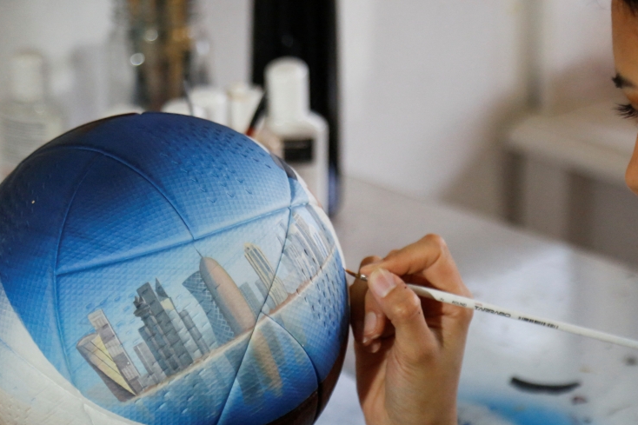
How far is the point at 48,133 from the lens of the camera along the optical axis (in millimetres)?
1153

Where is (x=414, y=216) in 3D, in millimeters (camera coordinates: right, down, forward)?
(129, 6, 1283)

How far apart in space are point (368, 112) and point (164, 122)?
1062mm

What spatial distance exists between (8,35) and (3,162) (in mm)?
190

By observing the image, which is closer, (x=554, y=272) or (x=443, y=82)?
(x=554, y=272)

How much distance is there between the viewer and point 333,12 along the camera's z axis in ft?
4.01

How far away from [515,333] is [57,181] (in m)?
0.57

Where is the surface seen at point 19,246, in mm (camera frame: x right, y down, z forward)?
(-189, 21, 604)

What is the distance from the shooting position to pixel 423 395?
0.75 metres

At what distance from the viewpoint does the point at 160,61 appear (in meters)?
1.20

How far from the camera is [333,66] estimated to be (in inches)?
48.9

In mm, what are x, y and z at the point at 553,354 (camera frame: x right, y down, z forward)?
(242, 146, 967)

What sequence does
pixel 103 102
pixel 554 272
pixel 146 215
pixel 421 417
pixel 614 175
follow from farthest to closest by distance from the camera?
1. pixel 614 175
2. pixel 103 102
3. pixel 554 272
4. pixel 421 417
5. pixel 146 215

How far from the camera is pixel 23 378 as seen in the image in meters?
0.60

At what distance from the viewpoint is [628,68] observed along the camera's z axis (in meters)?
0.63

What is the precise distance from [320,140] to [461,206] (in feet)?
2.72

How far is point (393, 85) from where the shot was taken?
5.59 ft

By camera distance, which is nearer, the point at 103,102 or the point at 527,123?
the point at 103,102

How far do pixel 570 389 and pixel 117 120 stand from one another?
0.51 m

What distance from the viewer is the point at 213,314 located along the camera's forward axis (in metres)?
0.59

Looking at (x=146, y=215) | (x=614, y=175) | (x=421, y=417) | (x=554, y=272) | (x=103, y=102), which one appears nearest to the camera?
(x=146, y=215)

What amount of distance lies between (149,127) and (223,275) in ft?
0.41

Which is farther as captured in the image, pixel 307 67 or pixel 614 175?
pixel 614 175
